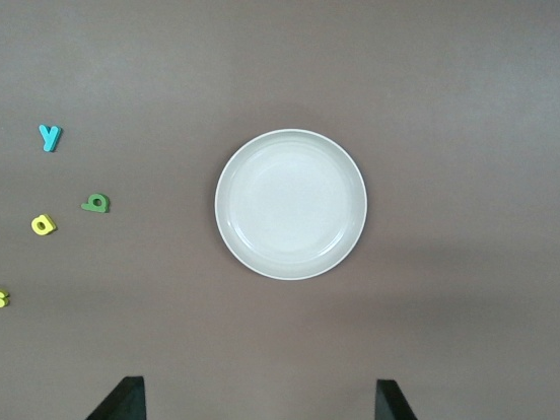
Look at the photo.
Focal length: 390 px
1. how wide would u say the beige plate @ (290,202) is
20.0 centimeters
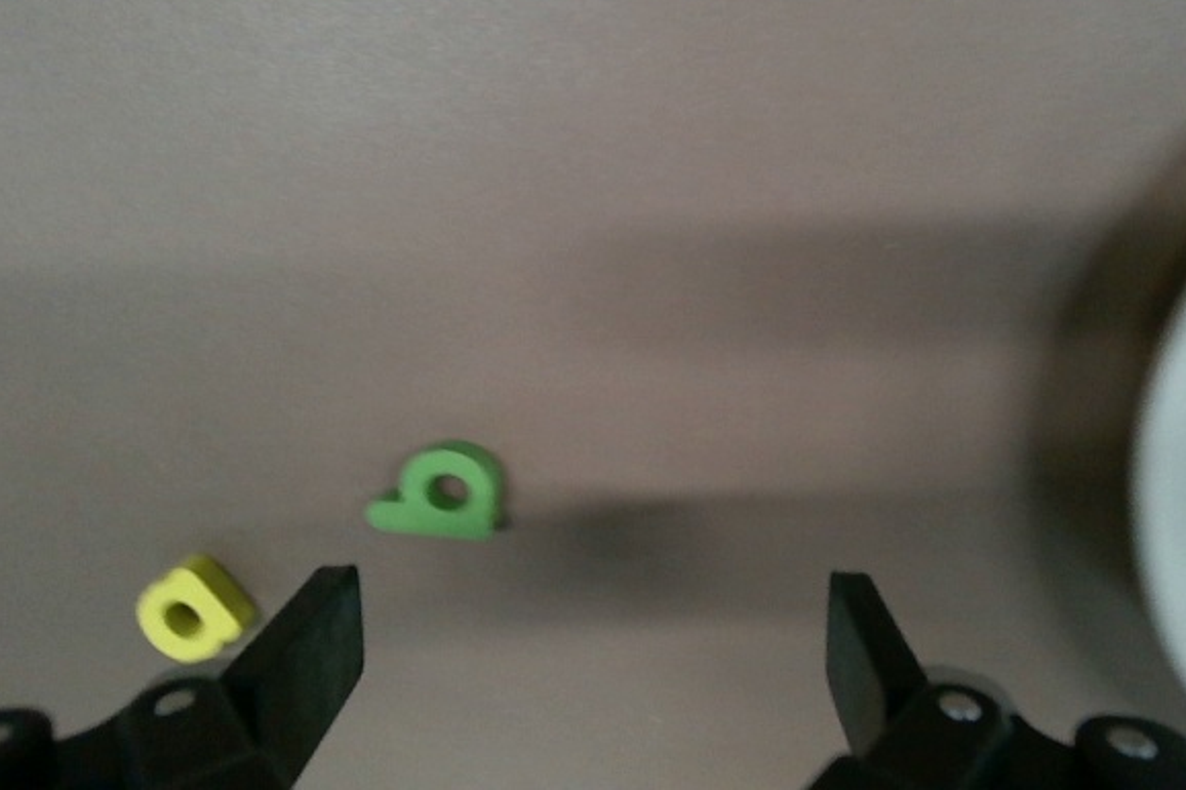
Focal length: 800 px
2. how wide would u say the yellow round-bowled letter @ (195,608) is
2.7 centimeters
